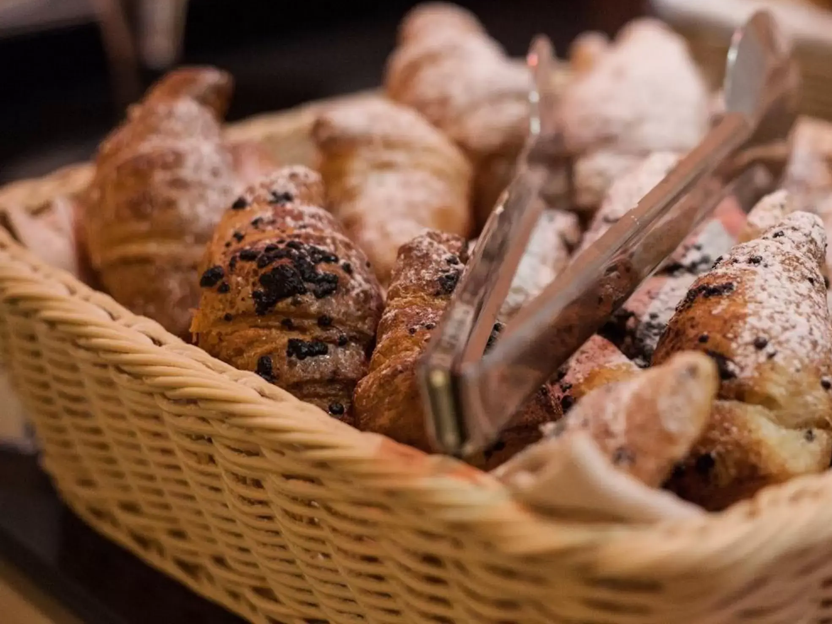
- Can you tell how far the metal tongs at <611, 258> is from the camera?
- The camera is 58.5cm from the metal tongs at <611, 258>.
- If I'm looking through this camera, how far away is the plain croissant at <160, 195>?
- Looks like 67.4cm.
